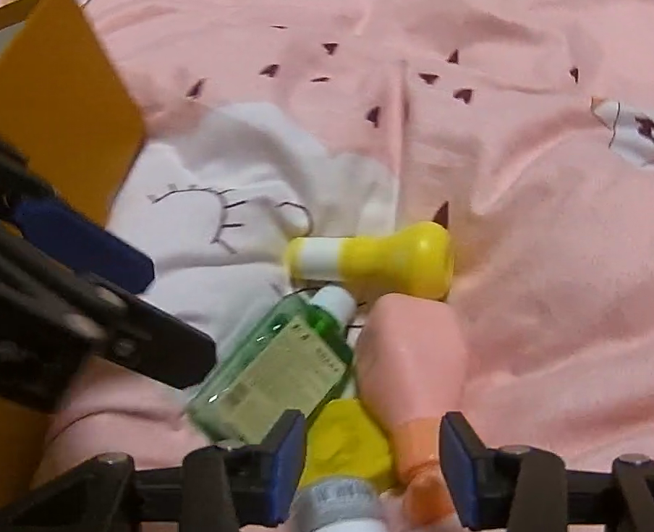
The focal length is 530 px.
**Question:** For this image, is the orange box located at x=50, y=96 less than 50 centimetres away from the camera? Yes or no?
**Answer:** yes

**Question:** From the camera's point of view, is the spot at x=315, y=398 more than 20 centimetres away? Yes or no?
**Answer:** yes

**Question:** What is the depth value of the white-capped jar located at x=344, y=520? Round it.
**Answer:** 19 centimetres

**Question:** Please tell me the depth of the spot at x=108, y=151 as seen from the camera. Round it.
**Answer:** 28 centimetres

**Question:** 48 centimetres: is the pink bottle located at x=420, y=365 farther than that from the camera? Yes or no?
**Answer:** no

